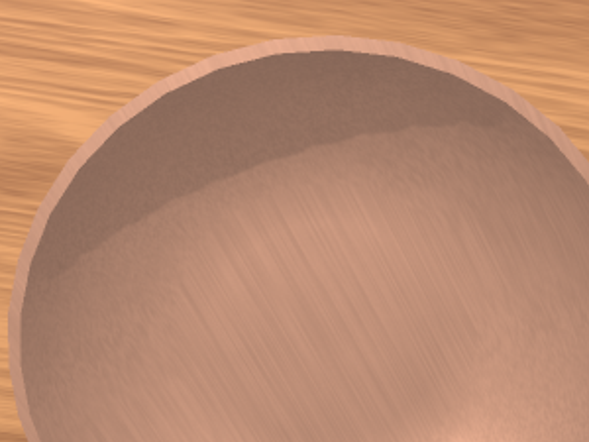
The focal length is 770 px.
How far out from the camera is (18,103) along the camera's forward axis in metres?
0.209

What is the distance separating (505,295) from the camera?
0.207 metres

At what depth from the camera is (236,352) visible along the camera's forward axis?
0.707 feet

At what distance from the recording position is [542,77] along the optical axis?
0.670 ft

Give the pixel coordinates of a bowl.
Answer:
(326, 336)

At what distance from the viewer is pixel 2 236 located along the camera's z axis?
215 millimetres

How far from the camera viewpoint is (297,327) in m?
0.214
